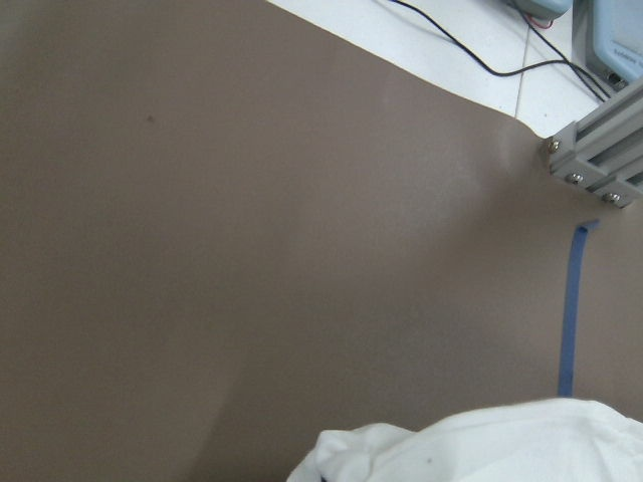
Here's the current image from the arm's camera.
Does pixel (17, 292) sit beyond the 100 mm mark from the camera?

yes

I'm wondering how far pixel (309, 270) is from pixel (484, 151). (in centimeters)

Straight line: 15.7 cm.

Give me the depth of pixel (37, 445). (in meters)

0.184 m, roughly.

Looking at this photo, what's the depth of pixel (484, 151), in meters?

It's roughly 0.317 m from the lens.

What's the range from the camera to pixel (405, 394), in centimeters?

Maybe 24.0 cm.

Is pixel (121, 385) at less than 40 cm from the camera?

yes

